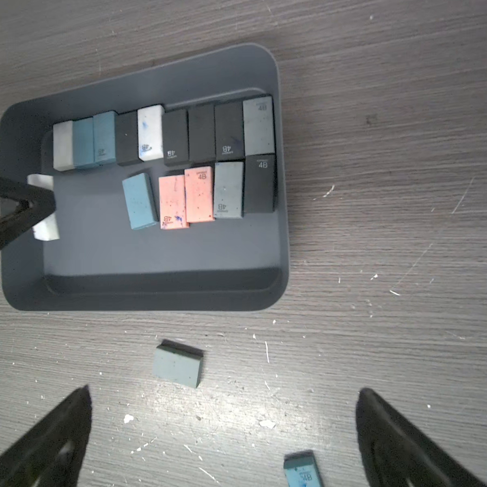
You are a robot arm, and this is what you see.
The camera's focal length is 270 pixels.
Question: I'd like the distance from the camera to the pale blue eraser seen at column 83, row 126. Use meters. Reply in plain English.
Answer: From the lens, the pale blue eraser seen at column 83, row 126 is about 0.275 m away.

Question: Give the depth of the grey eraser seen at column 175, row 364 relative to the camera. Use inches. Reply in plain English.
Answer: The camera is separated from the grey eraser seen at column 175, row 364 by 9.8 in.

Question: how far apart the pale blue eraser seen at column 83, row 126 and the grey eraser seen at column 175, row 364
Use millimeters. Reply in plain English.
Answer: Between the pale blue eraser seen at column 83, row 126 and the grey eraser seen at column 175, row 364, the distance is 236 mm.

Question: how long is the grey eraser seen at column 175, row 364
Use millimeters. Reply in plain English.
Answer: The true length of the grey eraser seen at column 175, row 364, not its pixel size, is 44 mm.

